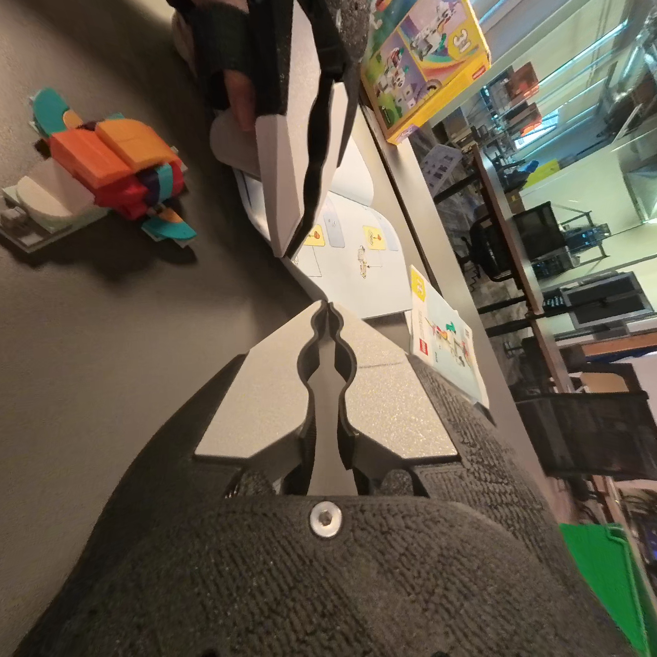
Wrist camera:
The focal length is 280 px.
Work out how far the colourful lego model located at (x=106, y=170) is from the camera's viewpoint. Answer: About 96 mm.
Could you check if the spot at pixel (x=494, y=319) is closer to the camera than 2000 mm? Answer: No.
What's the 3D distance the colourful lego model located at (x=106, y=170) to the spot at pixel (x=494, y=319)? Answer: My estimate is 4745 mm.
What's the camera depth reading for the spot at pixel (x=366, y=244)? Answer: Approximately 243 mm.
From this vantage point, how far off is the spot at pixel (x=286, y=16)? Answer: Roughly 108 mm.
Looking at this photo, what's the depth of the spot at pixel (x=502, y=352)? Answer: I'd say 3806 mm.
Guess how far the spot at pixel (x=343, y=67) is from the lens. Answer: Approximately 154 mm.
Length of the straight line joining the spot at pixel (x=590, y=206) and the spot at pixel (x=366, y=244)? Answer: About 6855 mm, straight-line.
